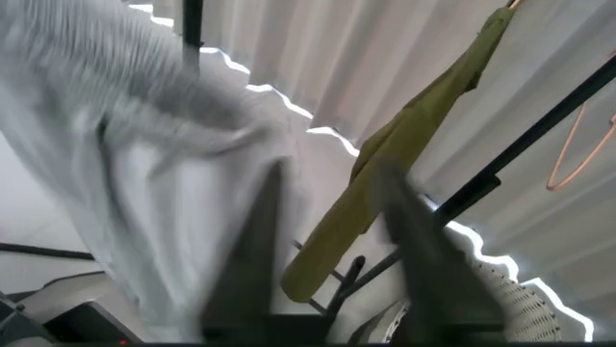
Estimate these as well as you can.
Give me the depth of the surface at <597, 230>. (in centimeters) Number only.
Answer: 109.3
the surface at <540, 176> further from lens than the surface at <507, 51>
Yes or no?
Answer: Yes.
I'd like the distance from the camera to the surface at <231, 44>. (in centimeters) Number only.
Answer: 163.6
